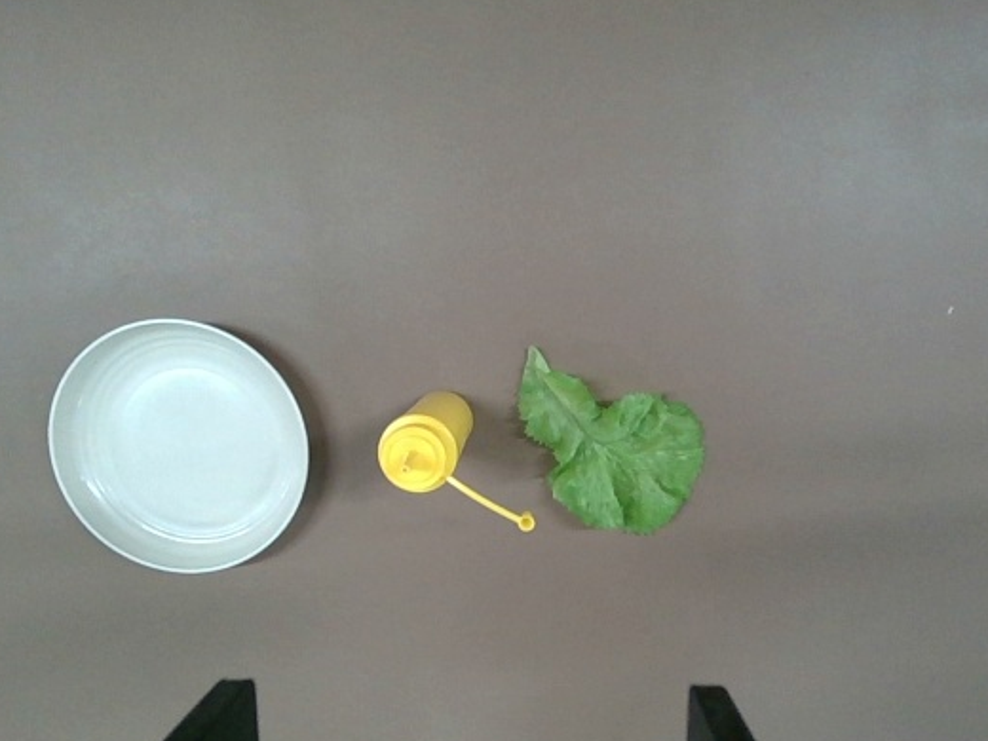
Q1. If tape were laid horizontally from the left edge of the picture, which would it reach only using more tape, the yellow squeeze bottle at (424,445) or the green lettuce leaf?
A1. The green lettuce leaf

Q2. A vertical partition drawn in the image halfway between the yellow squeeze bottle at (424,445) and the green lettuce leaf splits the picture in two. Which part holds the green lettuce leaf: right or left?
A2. Right

